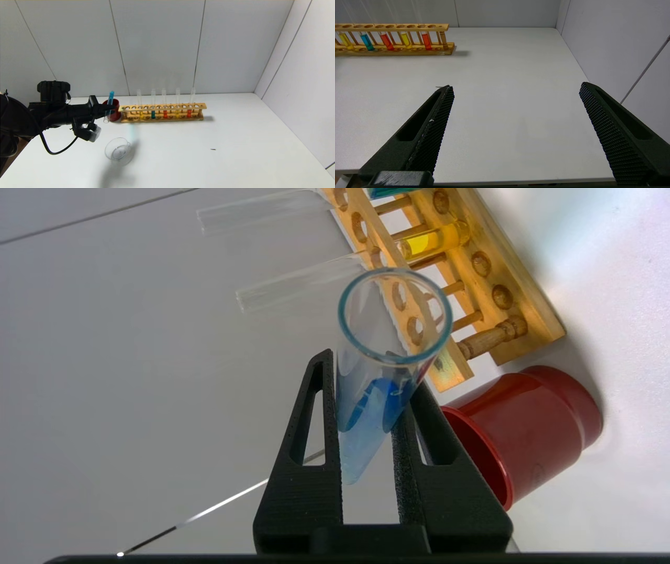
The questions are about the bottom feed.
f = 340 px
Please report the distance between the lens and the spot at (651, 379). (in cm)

Around 19.2 centimetres.

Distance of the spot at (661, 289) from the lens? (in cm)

Around 16.9 centimetres.

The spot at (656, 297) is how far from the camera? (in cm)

Around 17.3 centimetres.

